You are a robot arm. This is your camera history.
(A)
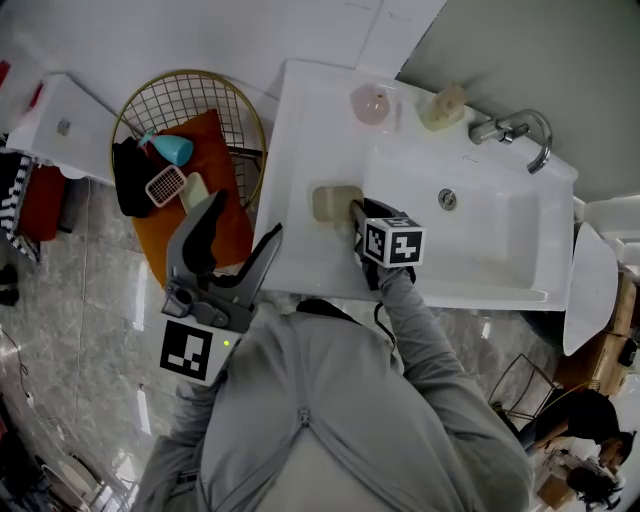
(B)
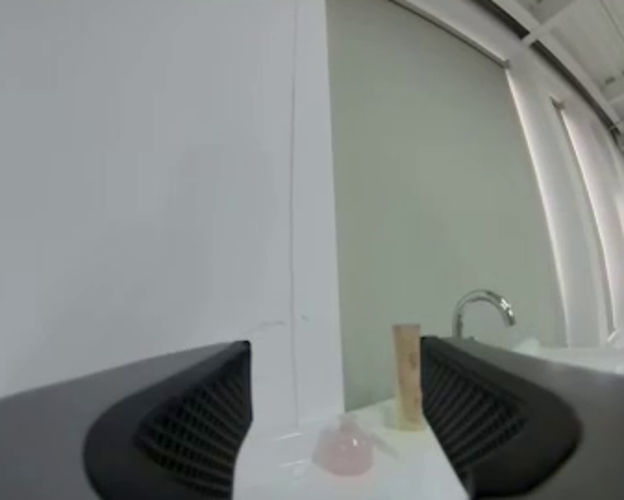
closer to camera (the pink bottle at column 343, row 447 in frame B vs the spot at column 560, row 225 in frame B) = the pink bottle at column 343, row 447 in frame B
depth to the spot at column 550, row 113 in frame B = 1.291 meters
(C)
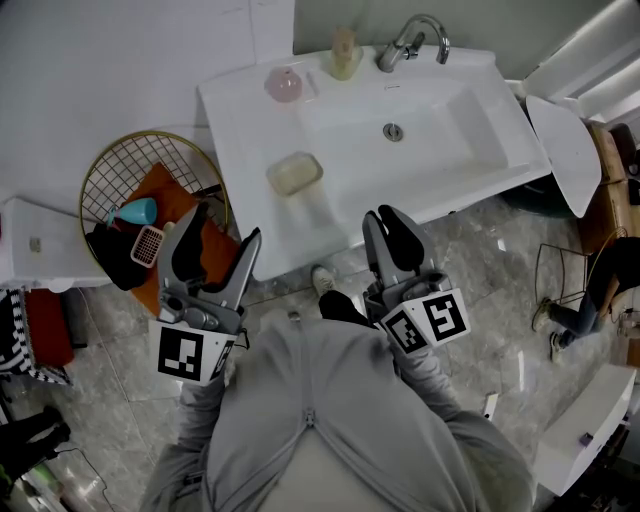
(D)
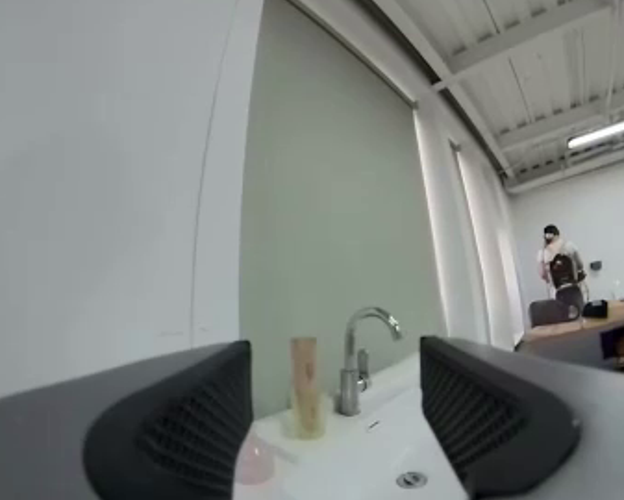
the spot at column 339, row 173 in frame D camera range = 1.165 meters
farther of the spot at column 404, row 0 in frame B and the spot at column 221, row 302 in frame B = the spot at column 404, row 0 in frame B
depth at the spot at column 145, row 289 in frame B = 0.419 meters
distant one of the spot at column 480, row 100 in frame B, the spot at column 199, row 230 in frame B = the spot at column 480, row 100 in frame B
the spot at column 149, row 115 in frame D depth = 0.475 meters
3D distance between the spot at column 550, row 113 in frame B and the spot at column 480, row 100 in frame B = 0.616 meters
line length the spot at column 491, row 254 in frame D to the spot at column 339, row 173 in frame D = 2.041 meters
